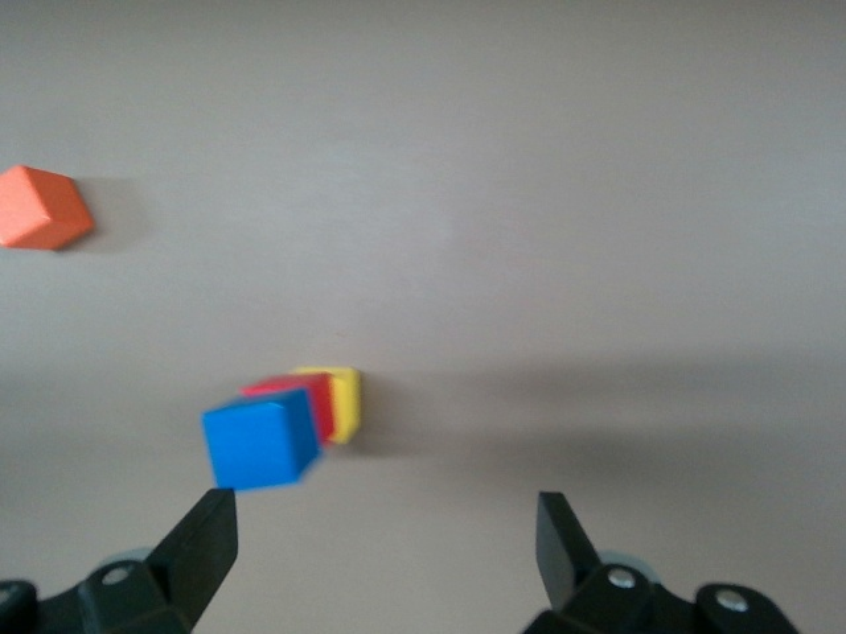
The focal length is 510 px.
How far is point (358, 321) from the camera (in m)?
0.433
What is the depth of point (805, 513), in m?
0.405
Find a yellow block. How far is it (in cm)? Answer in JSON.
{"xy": [345, 382], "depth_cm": 39.8}
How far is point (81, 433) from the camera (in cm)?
47.1
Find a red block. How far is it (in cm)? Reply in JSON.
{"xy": [315, 383], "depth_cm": 34.8}
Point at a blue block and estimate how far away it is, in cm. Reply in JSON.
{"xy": [262, 443], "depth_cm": 28.6}
